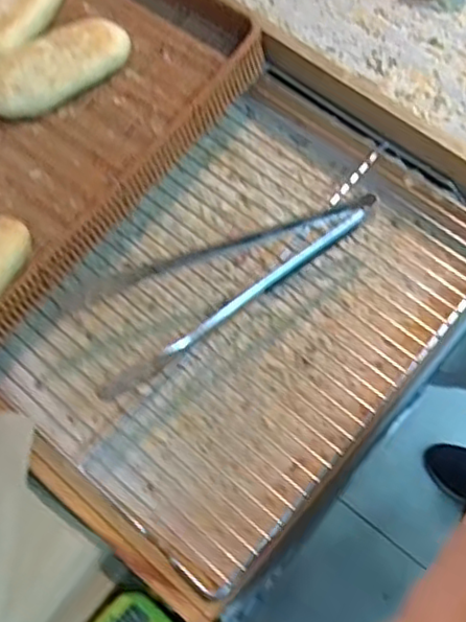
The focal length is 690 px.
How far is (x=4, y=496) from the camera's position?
0.57 m

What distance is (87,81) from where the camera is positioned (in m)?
0.68

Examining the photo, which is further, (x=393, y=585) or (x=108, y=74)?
(x=393, y=585)

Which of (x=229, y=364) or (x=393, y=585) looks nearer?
(x=229, y=364)

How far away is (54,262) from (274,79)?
28.1cm

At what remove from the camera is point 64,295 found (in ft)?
2.05

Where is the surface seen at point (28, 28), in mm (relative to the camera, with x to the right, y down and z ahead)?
(-200, -279, 712)

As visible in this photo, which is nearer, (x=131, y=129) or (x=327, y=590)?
(x=131, y=129)

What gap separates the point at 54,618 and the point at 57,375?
0.20 meters

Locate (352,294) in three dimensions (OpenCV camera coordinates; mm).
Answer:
(112, -16, 635)

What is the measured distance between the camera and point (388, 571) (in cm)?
129.7

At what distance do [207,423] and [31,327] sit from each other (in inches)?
6.82

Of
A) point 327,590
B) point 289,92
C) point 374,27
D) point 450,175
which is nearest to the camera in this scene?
point 450,175

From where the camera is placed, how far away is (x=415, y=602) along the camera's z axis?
0.34 m

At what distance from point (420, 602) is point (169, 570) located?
0.24m

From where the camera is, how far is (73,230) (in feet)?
2.08

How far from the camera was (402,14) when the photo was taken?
0.76 meters

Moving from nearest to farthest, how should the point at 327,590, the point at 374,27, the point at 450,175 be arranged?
the point at 450,175 < the point at 374,27 < the point at 327,590

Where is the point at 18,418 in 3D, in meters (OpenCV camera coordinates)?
(-0.174, 0.088, 0.581)

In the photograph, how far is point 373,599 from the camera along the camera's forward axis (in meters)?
1.28

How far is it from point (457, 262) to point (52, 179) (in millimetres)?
377

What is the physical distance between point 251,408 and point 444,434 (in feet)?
2.85

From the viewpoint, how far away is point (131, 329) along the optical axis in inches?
25.24
